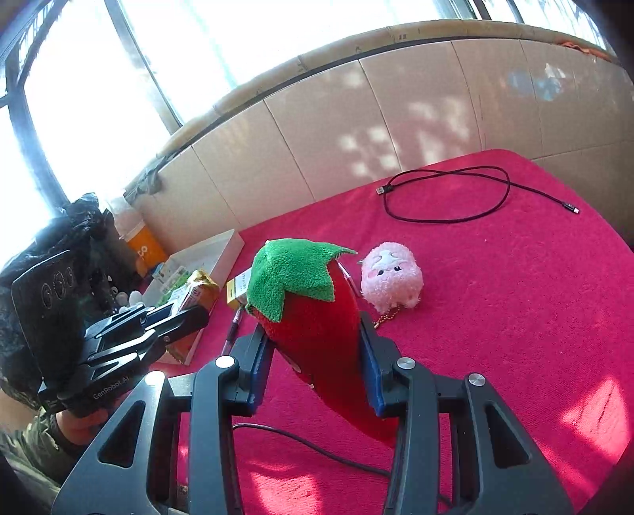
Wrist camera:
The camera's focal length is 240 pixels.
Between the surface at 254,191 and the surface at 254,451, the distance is 19.3 inches.
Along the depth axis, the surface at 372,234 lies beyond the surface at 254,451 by 7.0 inches.
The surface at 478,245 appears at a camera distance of 9.4 inches.
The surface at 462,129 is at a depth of 14.9 inches.
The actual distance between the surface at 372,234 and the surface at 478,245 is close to 6.1 inches.
